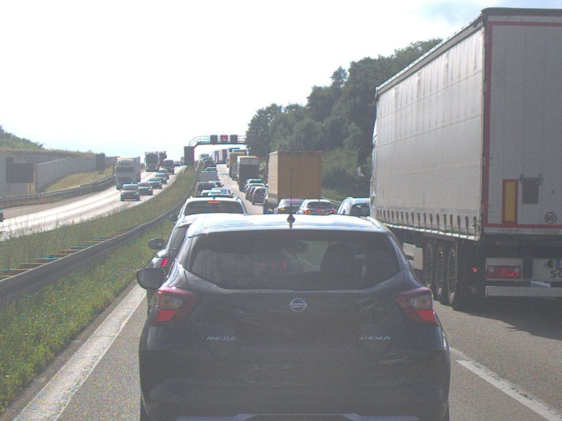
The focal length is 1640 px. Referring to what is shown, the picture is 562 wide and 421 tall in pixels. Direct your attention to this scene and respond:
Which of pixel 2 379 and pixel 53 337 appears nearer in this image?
pixel 2 379

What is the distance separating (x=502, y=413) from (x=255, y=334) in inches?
153

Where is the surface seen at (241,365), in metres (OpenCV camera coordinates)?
(-0.21, 0.83, 8.71)

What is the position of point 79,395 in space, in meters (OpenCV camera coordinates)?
(-1.61, 1.47, 12.99)

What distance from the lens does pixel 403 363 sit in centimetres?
868

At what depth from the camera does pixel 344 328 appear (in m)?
8.81

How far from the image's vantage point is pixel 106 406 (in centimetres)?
1230

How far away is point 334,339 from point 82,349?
8.71 m

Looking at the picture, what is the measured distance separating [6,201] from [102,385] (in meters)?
66.2

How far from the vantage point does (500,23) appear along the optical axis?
20.5 metres

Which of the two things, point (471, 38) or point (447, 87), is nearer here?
point (471, 38)

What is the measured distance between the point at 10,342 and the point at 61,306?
5.00 meters

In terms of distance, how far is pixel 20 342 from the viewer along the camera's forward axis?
14444 millimetres

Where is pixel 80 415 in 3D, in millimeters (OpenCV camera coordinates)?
(-1434, 1464, 11684)

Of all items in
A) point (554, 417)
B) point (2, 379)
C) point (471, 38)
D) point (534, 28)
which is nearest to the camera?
point (554, 417)

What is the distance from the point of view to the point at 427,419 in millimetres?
8664

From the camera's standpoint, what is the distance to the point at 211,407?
28.4ft

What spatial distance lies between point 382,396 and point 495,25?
13.1 metres

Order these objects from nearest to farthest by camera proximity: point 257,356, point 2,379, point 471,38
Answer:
1. point 257,356
2. point 2,379
3. point 471,38

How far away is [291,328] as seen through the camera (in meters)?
8.63

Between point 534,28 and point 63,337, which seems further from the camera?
point 534,28

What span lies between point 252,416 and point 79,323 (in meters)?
10.3

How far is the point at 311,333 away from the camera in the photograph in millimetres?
8732
